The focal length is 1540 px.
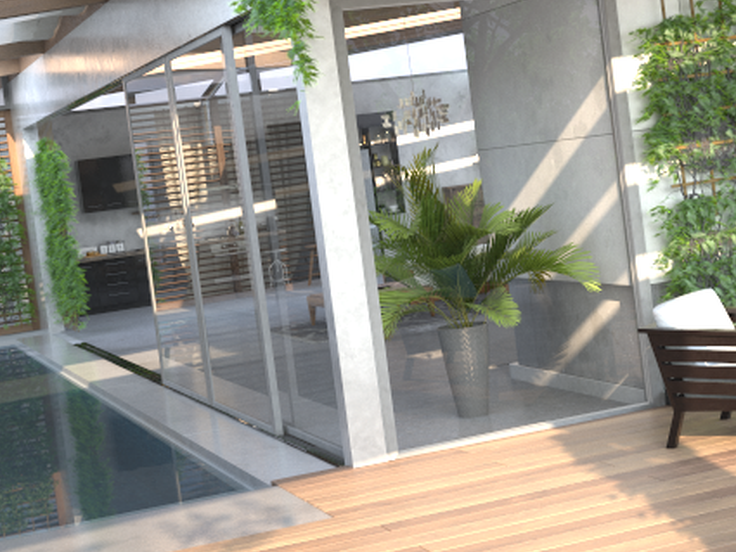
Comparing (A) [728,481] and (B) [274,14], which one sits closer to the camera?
(A) [728,481]

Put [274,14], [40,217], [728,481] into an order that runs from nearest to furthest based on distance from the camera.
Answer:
[728,481] → [274,14] → [40,217]

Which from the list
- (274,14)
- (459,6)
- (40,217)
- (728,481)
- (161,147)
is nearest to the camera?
(728,481)

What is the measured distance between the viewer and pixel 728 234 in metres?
9.31

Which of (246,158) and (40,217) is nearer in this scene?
(246,158)

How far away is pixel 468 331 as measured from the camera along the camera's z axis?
29.4 feet

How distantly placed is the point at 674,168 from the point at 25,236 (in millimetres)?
13703

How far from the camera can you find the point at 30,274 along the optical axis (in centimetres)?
2142

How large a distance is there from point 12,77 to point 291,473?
42.9 ft

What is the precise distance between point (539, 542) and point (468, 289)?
2.61 m

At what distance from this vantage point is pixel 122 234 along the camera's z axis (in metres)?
23.5

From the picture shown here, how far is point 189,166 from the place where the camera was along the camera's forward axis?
1152cm

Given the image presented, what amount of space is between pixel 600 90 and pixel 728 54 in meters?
0.81

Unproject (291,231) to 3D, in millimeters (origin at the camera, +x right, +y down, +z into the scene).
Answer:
(-471, -281, 9515)

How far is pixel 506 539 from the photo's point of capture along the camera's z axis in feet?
22.0

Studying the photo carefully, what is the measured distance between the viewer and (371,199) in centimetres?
875

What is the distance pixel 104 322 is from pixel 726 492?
15.1 m

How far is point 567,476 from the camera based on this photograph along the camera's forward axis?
7766 mm

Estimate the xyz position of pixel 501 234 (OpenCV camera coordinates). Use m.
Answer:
(0.79, -0.25, 9.02)

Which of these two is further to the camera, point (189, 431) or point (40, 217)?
point (40, 217)

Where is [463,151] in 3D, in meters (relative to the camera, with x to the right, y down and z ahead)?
(0.56, -0.73, 8.93)

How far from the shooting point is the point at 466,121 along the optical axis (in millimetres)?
8928

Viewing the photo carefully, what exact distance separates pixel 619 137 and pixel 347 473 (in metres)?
2.61
